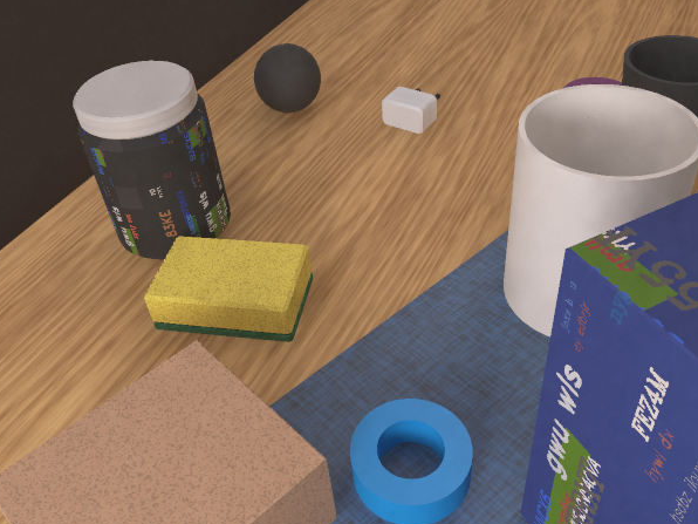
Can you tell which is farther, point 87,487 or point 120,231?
point 120,231

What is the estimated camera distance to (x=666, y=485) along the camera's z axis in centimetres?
21.4

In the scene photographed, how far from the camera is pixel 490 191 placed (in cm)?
50.8

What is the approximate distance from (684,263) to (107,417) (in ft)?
0.810

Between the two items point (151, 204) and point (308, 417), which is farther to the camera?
point (151, 204)

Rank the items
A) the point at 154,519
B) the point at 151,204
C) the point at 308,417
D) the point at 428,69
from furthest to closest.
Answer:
the point at 428,69 → the point at 151,204 → the point at 308,417 → the point at 154,519

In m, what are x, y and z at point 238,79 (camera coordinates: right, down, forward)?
(-0.104, -0.172, 0.664)

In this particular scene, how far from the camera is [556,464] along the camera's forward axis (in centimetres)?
27.5

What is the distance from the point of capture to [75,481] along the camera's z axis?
298 mm

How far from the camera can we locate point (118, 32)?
84.4 cm

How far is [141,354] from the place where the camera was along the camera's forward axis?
41.8 centimetres

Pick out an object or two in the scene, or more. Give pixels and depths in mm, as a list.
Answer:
- ball (287,77): 570 mm
- jar (152,155): 419 mm
- box (171,467): 299 mm

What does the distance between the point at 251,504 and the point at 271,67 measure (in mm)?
385

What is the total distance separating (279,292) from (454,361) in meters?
0.107

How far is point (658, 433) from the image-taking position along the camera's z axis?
0.683 ft

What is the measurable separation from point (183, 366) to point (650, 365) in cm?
21.7

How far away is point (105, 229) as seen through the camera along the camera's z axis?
51.0 cm

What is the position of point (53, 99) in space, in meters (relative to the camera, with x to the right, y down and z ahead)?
(-0.329, -0.181, 0.783)
